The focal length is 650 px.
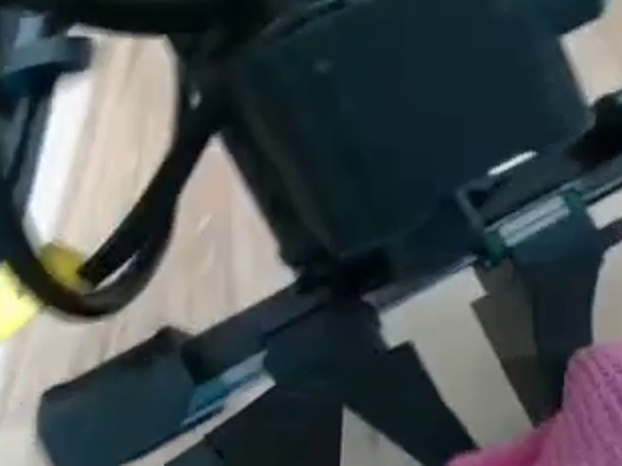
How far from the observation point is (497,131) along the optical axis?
0.099 metres

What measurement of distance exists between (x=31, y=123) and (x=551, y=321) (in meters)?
0.308

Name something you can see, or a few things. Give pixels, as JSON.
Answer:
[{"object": "bandage", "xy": [567, 447]}]

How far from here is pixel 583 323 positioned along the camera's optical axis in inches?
5.81

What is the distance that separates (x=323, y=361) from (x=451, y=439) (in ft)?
0.123

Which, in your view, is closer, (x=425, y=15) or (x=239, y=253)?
(x=425, y=15)

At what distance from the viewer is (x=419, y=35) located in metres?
0.097

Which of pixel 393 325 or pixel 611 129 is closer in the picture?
pixel 611 129

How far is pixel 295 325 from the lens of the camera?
5.65 inches

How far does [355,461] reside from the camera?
20.0 cm

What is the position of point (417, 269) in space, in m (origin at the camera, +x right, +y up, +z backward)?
(0.024, -0.008, -0.141)

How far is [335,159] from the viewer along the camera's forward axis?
0.098 meters

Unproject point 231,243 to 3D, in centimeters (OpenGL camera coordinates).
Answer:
(-3.2, -0.5, -27.4)

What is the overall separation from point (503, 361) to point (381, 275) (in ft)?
0.177

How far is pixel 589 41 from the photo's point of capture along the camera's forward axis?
302mm

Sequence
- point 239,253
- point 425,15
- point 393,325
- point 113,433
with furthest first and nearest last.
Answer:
point 239,253 → point 393,325 → point 113,433 → point 425,15

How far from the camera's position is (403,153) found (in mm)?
99

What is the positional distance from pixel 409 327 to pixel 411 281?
0.287 ft
